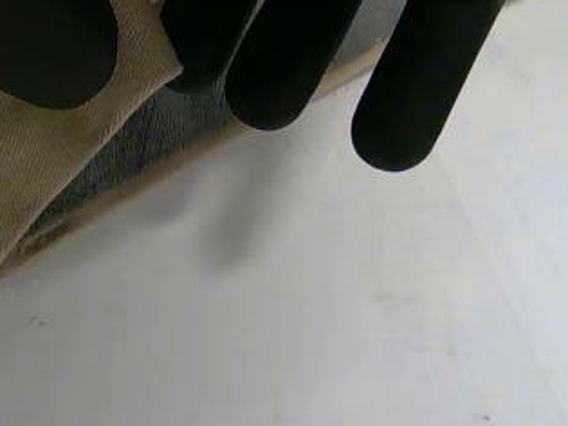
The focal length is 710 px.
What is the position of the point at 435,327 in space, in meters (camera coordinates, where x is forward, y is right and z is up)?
(0.208, 0.041, -0.031)

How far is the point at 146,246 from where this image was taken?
0.512 feet

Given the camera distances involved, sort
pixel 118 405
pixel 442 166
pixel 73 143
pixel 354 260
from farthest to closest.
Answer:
pixel 442 166 → pixel 354 260 → pixel 118 405 → pixel 73 143

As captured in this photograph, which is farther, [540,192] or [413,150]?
[540,192]

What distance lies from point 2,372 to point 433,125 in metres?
0.09

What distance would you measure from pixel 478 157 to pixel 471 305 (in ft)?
0.17

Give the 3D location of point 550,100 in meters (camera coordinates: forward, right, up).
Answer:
(0.284, 0.100, 0.044)

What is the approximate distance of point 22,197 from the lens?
111mm

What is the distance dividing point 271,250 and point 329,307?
21 mm

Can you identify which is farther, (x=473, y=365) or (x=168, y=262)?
(x=473, y=365)

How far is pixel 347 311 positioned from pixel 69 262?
0.08 meters

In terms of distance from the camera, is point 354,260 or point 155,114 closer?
point 155,114

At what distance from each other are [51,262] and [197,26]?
0.183 feet

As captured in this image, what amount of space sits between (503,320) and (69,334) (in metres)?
0.14

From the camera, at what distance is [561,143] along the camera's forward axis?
10.98 inches

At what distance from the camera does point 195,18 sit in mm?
128

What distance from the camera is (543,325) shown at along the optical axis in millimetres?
239

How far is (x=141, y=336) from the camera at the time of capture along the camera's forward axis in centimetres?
14.9

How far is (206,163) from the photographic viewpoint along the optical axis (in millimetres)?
173

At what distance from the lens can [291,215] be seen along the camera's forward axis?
185mm

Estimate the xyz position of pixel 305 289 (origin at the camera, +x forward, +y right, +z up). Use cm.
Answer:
(18.1, 0.5, -1.9)

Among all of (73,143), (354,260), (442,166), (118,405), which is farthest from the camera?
(442,166)

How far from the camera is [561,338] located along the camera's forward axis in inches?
9.56
